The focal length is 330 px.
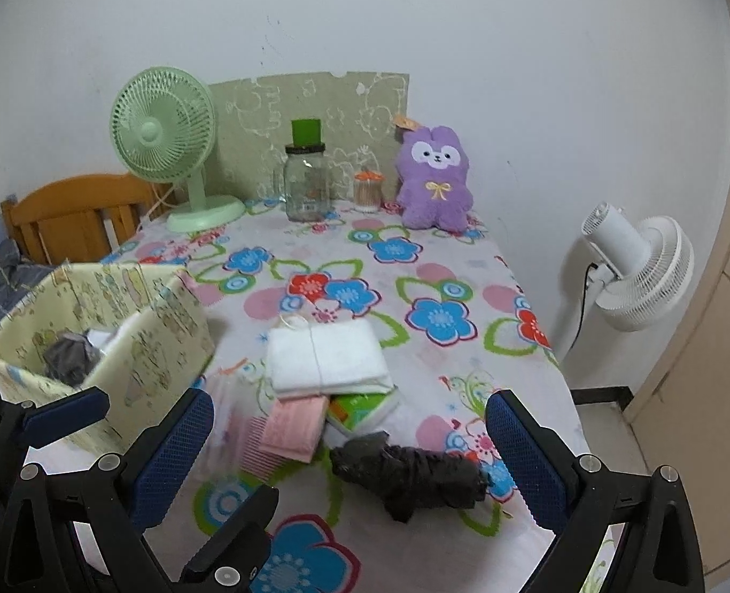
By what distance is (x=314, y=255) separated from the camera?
1.588ft

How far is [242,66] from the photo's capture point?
54.2 cm

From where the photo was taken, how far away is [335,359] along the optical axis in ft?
0.77

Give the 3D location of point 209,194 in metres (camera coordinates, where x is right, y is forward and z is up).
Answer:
(-0.377, 0.712, 0.251)

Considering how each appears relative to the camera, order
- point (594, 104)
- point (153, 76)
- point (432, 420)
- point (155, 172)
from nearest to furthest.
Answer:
point (432, 420)
point (153, 76)
point (155, 172)
point (594, 104)

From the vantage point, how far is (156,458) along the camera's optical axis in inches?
2.62

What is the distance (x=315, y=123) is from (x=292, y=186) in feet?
0.39

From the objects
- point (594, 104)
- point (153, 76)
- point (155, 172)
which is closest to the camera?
point (153, 76)

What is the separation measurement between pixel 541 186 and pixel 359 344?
0.64m

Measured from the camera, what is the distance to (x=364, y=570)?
151mm

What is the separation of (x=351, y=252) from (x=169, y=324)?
0.31 meters

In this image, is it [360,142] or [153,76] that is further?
[360,142]

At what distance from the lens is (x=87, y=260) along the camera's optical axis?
791mm

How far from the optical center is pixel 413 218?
0.56 metres

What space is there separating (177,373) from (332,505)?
0.530 ft

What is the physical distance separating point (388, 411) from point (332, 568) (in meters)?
0.13

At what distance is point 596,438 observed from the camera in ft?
3.08

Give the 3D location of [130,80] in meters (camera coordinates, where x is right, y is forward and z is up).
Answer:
(-0.392, 0.362, 0.371)

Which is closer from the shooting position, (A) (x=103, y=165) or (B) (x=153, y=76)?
(B) (x=153, y=76)

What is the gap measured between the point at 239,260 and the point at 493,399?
0.44 m

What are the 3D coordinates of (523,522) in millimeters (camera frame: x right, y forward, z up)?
(114, 172, -158)

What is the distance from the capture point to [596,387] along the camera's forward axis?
1024 millimetres
